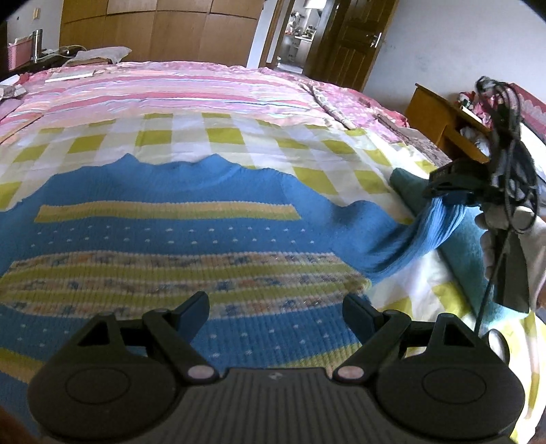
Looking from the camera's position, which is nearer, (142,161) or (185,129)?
(142,161)

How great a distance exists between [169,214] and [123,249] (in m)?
0.060

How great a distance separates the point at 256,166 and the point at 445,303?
1.037ft

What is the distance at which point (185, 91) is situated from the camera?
0.587 meters

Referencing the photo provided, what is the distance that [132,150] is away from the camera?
32.0cm

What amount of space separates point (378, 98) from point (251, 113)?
2.162 m

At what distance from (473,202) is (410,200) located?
15.9 cm

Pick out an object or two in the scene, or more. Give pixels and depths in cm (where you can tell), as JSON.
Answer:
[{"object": "black cable", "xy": [483, 306]}, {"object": "small blue knitted sweater", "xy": [164, 239], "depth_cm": 21.5}, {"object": "checked bedspread", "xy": [211, 137], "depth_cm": 38.4}]

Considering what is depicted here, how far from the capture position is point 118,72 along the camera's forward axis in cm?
69.5

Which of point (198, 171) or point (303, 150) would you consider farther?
point (303, 150)

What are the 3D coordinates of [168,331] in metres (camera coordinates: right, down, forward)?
(-0.036, 0.037, 0.077)

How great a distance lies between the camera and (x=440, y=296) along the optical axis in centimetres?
26.7

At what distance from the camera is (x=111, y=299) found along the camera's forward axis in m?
0.161

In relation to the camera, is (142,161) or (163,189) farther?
(142,161)

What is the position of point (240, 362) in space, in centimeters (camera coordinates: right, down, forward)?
(-2.3, 9.9, 16.0)

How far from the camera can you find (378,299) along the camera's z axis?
9.42 inches

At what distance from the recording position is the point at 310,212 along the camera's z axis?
28.6cm

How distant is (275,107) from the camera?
62.6 centimetres
